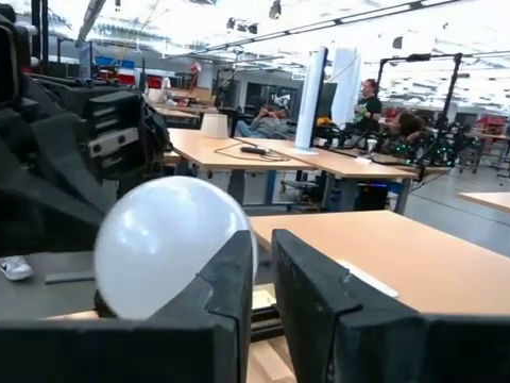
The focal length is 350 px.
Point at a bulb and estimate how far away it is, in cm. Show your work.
Pixel: (172, 247)
Endpoints: (94, 269), (244, 214)
Span in pixels = √((244 − 94)² + (269 − 214)²) = 160 px
Actual span ≈ 5.0 cm
Depth = focal length × actual span / span in pixels = 350 × 5.0 / 160 = 10.9 cm
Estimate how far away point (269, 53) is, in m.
4.933
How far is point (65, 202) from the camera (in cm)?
13.7
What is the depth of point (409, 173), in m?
2.629
